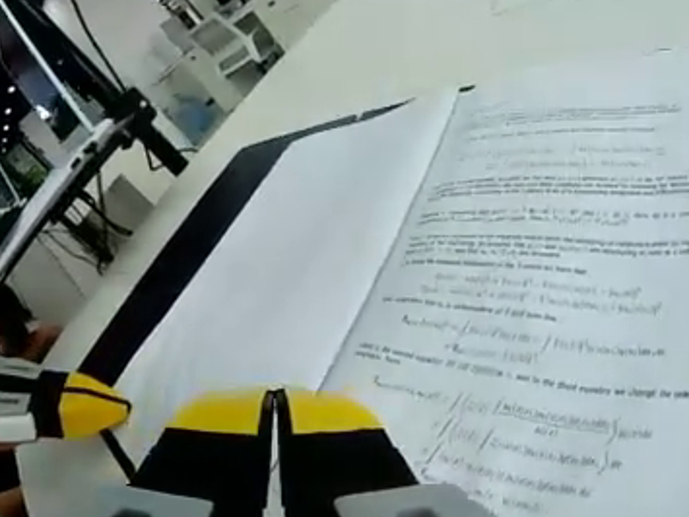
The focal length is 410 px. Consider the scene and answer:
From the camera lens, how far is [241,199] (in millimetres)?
364

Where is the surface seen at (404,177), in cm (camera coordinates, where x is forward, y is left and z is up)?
(23.3, -3.6, 4.6)

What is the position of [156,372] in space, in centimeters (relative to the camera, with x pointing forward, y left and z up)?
(25.0, 12.4, -8.0)

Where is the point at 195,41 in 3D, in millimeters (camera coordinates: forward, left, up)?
(2870, 1181, 1781)

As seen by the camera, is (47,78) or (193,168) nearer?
(47,78)

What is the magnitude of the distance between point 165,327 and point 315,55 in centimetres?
46.5

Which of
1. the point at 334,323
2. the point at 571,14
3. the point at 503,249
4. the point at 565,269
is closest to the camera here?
the point at 565,269

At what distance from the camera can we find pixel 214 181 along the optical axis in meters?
0.438

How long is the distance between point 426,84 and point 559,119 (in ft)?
0.483

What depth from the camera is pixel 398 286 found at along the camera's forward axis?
7.17 inches

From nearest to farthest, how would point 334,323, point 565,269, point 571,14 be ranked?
point 565,269 < point 334,323 < point 571,14

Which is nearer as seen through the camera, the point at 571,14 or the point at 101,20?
the point at 571,14

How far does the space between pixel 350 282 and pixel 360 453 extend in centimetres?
12.5

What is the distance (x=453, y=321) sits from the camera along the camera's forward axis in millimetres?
153

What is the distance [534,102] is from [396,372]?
0.161 m

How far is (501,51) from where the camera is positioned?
272mm

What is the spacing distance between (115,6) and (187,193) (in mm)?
4441

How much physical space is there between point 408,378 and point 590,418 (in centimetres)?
7.0

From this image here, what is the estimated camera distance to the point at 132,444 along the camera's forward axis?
210 mm

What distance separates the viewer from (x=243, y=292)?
25.7cm

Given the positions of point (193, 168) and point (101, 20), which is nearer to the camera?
point (193, 168)

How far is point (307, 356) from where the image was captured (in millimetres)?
187

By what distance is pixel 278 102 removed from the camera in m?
0.504
